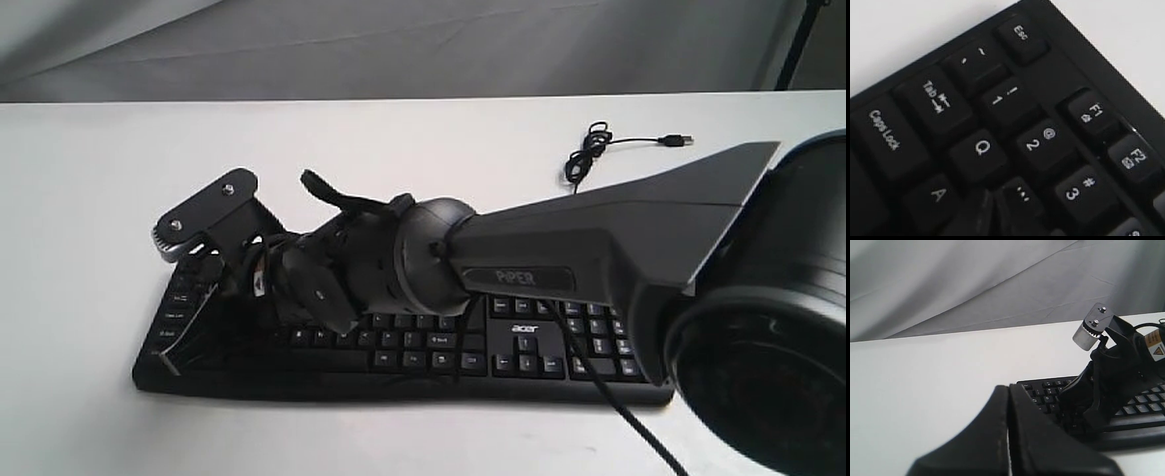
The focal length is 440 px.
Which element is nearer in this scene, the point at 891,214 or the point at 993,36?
the point at 891,214

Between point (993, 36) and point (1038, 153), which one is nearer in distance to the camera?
point (1038, 153)

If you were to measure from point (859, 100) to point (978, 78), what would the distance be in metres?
0.040

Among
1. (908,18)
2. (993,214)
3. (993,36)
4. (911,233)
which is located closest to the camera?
(993,214)

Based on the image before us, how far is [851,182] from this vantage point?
129 mm

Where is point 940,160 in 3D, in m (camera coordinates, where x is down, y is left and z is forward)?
(0.013, 0.021, 0.135)

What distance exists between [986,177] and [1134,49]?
87mm

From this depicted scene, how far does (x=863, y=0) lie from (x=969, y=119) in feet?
0.263

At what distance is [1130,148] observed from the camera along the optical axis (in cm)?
13.7

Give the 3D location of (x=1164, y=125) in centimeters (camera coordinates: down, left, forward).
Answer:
(0.2, -5.0, 14.3)

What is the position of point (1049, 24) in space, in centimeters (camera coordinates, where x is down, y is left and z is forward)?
(-3.3, -1.5, 15.9)

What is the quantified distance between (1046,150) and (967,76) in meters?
0.036

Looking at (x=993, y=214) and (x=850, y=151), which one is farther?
(x=850, y=151)

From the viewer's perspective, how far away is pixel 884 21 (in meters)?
0.178

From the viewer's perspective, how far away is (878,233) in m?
0.124

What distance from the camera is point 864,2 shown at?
0.181 meters

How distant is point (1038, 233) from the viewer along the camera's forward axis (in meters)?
0.091

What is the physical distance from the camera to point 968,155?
0.134 meters

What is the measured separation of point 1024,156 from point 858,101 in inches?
2.27

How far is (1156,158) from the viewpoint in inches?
5.38

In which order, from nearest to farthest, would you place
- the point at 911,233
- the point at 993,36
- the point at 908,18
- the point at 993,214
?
1. the point at 993,214
2. the point at 911,233
3. the point at 993,36
4. the point at 908,18

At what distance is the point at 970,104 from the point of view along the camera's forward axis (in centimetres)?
14.3

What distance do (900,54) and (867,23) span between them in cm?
2.1
